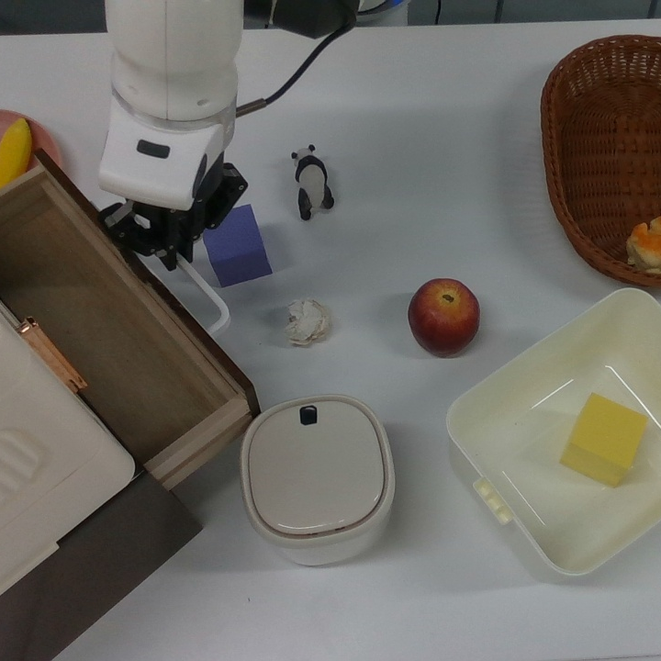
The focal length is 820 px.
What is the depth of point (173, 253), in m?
0.751
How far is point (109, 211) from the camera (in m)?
0.677
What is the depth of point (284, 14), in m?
0.588
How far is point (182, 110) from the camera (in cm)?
55.9
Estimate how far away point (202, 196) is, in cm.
65.9
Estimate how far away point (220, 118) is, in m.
0.586
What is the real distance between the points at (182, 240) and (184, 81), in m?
0.250
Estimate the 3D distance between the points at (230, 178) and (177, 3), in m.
0.245
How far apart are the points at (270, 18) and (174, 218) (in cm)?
19.3
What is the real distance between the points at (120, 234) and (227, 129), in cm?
14.2
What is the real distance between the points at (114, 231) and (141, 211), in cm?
2.8
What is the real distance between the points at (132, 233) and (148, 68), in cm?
19.4
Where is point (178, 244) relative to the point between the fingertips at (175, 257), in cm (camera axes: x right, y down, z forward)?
0.4, -1.2, -0.4
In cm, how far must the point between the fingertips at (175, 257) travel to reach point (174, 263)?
1.6
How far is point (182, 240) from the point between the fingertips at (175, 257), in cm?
2.3
